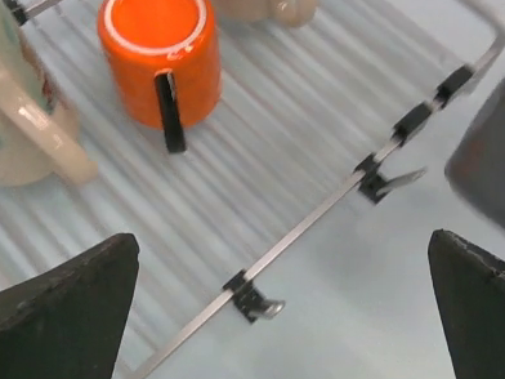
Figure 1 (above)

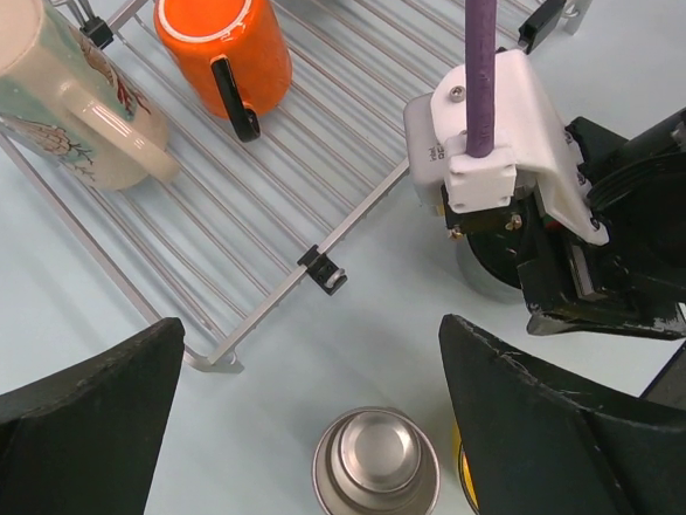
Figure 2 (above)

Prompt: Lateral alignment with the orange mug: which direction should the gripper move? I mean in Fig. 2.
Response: left

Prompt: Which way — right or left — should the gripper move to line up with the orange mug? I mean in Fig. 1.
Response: left

